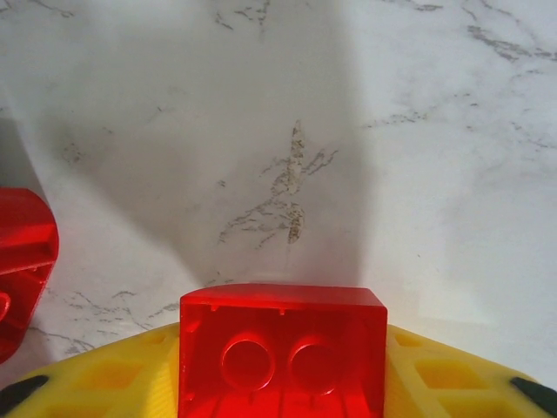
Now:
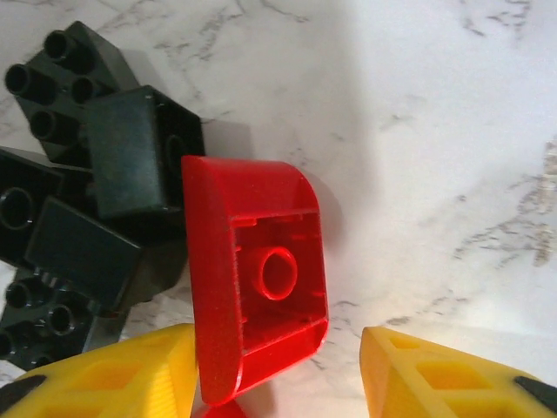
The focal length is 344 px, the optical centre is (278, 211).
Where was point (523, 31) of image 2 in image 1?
[266, 25]
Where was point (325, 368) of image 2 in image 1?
hidden
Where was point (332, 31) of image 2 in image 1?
[97, 26]
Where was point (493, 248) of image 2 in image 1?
[252, 229]
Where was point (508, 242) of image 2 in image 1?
[265, 223]
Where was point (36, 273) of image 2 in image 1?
out of view
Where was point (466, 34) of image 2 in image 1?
[217, 27]
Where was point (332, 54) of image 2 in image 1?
[98, 49]
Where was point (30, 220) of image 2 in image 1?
out of view
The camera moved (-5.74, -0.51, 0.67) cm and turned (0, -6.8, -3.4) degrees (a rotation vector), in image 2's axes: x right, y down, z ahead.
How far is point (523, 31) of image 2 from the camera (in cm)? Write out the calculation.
In image 1: (266, 25)
Lens distortion: small
With the camera's turn undone = (266, 25) rotated by (0, 6.8, 3.4) degrees = (318, 25)
Shift in x = 318 - 523 = -205 px
Pixels from centre = 318 - 278 = 40 px
Depth = (focal length * move right - pixels from centre * move ahead) / shift = (344 * (-5.74) - 40 * 0.67) / (-205) = (-1974.56 - 26.8) / (-205) = -2001.36 / (-205) = 9.8 cm
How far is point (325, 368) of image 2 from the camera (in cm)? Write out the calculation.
In image 1: hidden, so can't triangulate
Depth by eye ~ 10.7 cm
